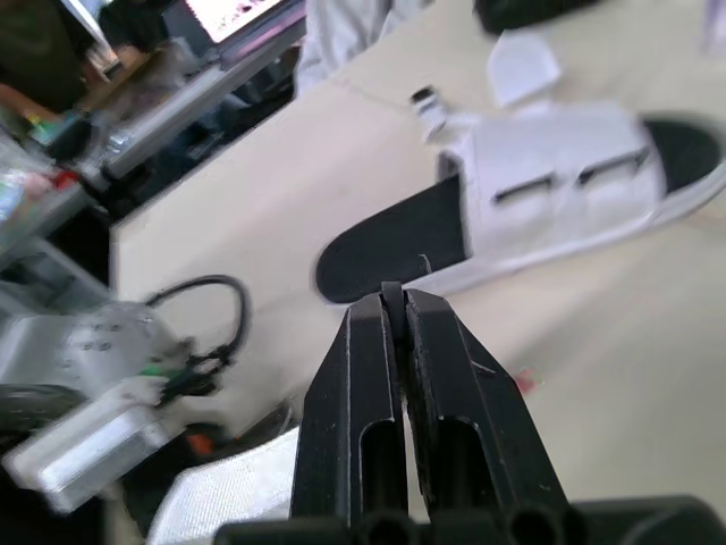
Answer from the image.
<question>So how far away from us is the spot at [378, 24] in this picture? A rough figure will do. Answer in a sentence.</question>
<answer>It's 34 inches away.</answer>
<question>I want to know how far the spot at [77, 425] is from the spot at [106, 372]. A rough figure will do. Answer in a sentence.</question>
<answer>That's roughly 3 inches.</answer>
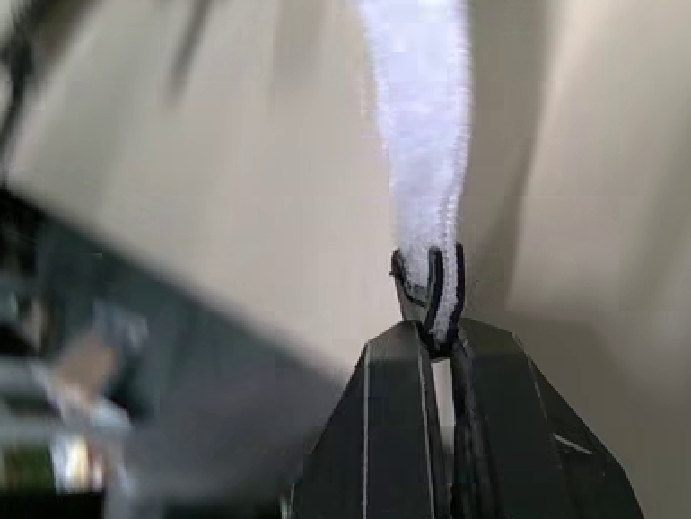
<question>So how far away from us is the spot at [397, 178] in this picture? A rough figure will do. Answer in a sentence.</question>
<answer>It's 4 inches away.</answer>
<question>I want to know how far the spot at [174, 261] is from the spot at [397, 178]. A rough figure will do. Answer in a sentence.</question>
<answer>That's roughly 4 inches.</answer>
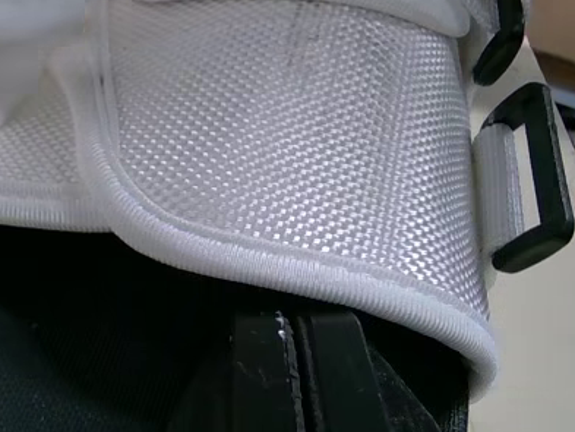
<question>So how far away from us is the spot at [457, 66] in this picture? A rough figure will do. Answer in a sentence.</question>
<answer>It's 5 inches away.</answer>
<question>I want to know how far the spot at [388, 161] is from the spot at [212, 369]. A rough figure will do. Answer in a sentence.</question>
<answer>That's roughly 2 inches.</answer>
